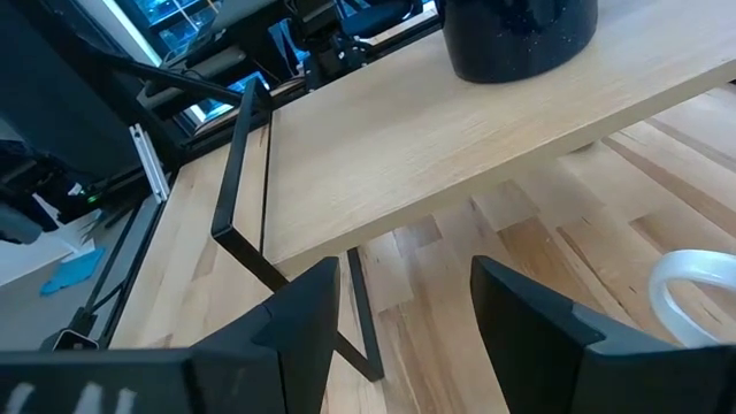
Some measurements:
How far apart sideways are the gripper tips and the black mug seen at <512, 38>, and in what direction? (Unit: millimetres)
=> Right by 66 mm.
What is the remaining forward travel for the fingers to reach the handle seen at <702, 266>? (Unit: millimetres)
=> Around 41 mm.
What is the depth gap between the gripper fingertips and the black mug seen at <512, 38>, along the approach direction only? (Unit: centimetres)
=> Around 13.3 cm.
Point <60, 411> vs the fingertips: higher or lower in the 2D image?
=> Lower.
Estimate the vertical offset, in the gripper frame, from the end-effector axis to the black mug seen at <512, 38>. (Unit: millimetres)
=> Up by 71 mm.
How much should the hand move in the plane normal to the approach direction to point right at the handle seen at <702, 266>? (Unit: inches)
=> Right by 5.0 in, down by 0.9 in.
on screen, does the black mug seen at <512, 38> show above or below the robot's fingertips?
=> Above.
